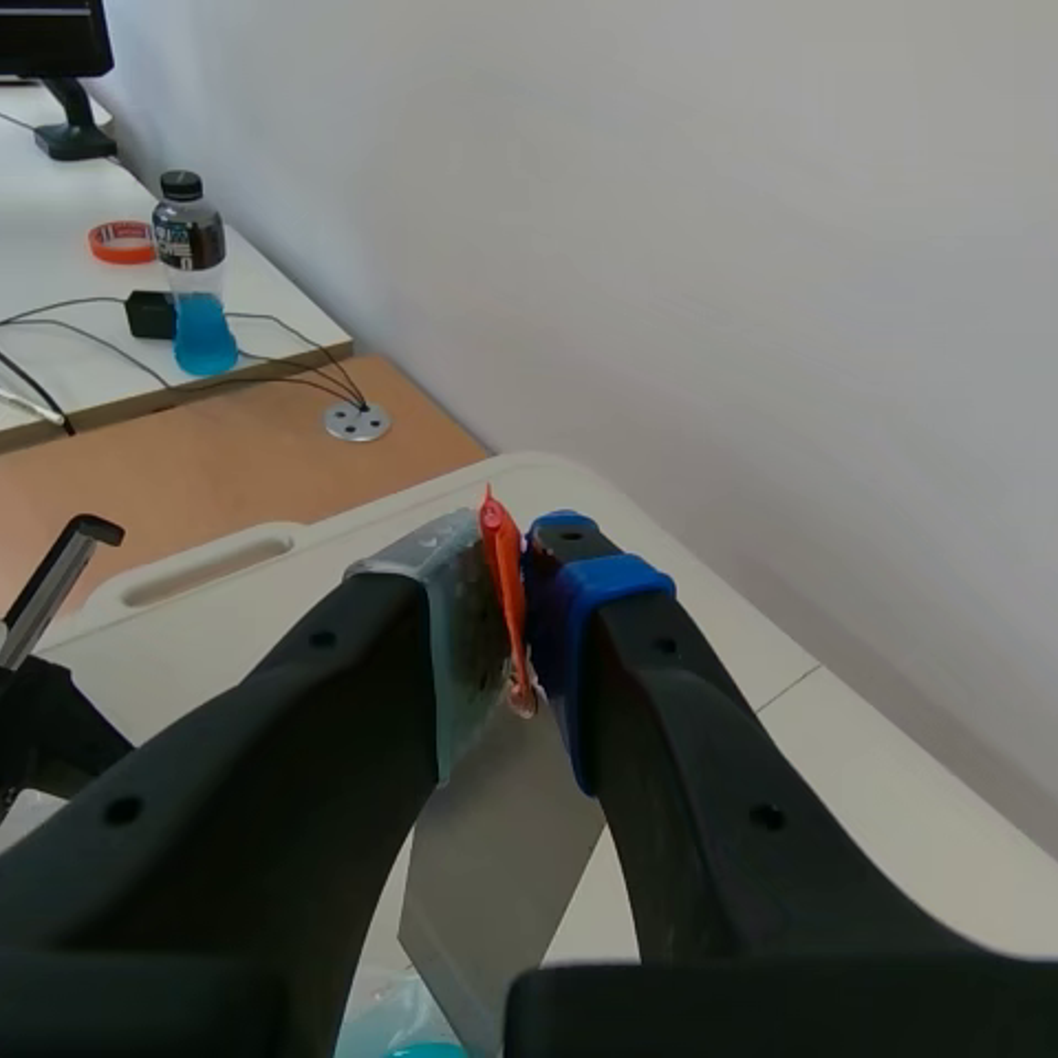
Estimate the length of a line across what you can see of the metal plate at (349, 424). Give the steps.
True size: about 7.4 cm
Edge pixels: (324, 419), (390, 425)
Size in pixels = sqrt((390 - 324)^2 + (425 - 419)^2) = 66 px
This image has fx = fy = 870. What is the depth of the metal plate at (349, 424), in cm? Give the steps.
Distance = focal length * true size / size in pixels = 870 * 7.4 / 66 = 97.5 cm
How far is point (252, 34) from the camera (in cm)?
103.9
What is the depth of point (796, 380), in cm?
64.1
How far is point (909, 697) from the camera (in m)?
0.669
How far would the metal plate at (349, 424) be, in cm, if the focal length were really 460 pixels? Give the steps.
Distance = focal length * true size / size in pixels = 460 * 7.4 / 66 = 51.6 cm
